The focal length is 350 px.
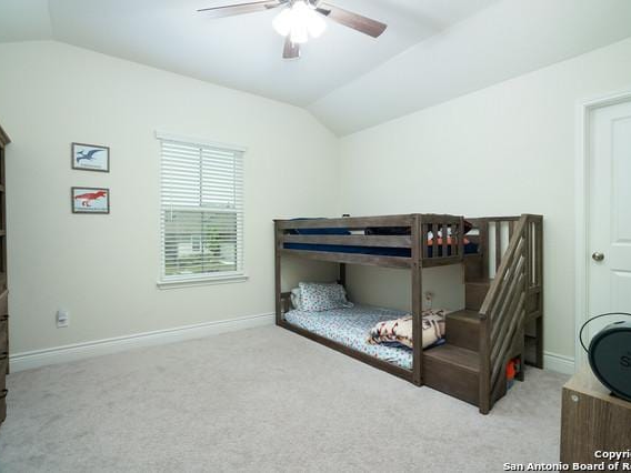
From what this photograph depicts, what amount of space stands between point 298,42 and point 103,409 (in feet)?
8.21

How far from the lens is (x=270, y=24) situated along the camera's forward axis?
257 centimetres

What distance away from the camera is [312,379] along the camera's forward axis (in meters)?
2.46

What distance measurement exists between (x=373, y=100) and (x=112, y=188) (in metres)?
2.60

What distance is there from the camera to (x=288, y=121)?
13.4 ft

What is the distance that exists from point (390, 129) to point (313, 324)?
88.0 inches

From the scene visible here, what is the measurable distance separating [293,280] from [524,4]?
10.4 ft

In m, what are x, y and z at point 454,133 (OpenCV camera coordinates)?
(1.28, -0.94, 3.16)

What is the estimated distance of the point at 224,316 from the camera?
3.64m

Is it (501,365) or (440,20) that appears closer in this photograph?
(501,365)

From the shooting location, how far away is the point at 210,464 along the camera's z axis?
1.59 metres

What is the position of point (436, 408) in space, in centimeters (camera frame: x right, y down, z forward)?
(71, 101, 203)

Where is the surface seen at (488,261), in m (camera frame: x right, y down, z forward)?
(1.45, 0.21, 2.89)

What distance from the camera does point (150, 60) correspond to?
3.09 m

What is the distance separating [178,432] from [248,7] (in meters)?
2.31

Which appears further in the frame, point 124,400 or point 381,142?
point 381,142

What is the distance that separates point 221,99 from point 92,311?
7.57 ft

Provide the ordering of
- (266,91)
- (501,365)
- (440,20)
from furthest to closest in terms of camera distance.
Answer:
(266,91)
(440,20)
(501,365)

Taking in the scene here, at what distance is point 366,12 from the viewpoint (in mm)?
2384

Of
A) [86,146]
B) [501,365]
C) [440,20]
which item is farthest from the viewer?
[86,146]

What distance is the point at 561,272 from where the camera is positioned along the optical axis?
2.51 metres

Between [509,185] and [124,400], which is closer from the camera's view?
[124,400]

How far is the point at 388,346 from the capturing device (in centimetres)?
263
